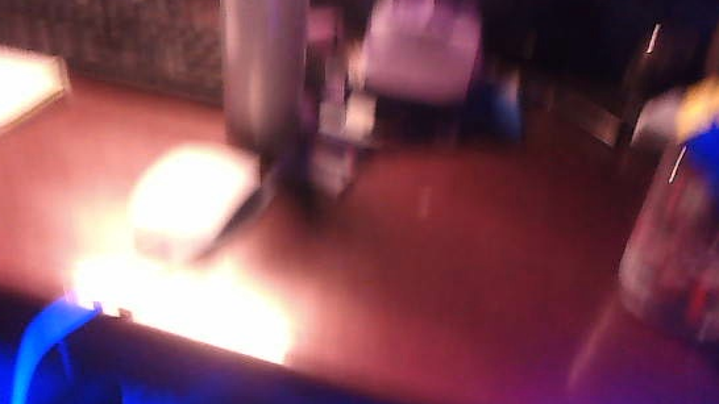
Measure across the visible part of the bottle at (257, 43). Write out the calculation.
Real size ≈ 6.2 cm
Endpoints: (223, 43), (304, 43)
Size in pixels = 304 - 223 = 81 px
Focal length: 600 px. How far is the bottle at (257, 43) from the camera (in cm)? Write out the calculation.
Depth = focal length · real size / size in pixels = 600 · 6.2 / 81 = 45.9 cm
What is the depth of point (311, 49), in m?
0.644
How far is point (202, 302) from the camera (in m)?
0.332
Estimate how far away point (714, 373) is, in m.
0.323
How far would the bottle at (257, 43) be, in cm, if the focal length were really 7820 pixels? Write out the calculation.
Depth = focal length · real size / size in pixels = 7820 · 6.2 / 81 = 598.6 cm
